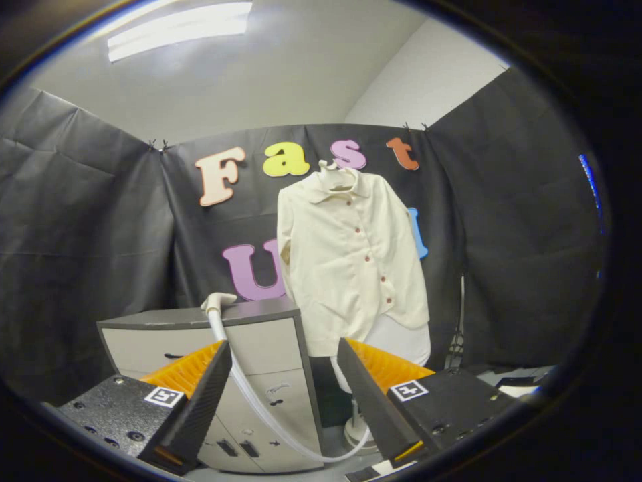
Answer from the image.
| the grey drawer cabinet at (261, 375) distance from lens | 41.5 centimetres. |
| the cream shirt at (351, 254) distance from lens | 66.9 centimetres. |
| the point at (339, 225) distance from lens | 69.1 centimetres. |
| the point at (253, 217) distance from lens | 100.4 centimetres. |
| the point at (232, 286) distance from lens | 92.5 centimetres. |
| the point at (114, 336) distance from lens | 32.2 centimetres. |
